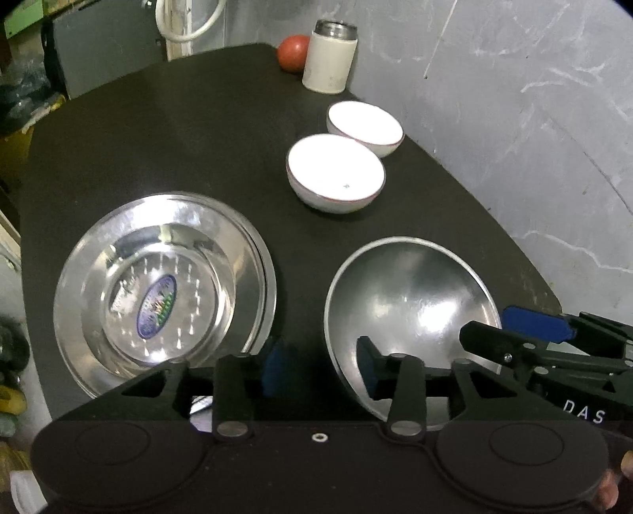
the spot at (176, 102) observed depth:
32.5 cm
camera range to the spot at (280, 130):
32.0 cm
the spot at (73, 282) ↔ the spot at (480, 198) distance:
43.1 cm
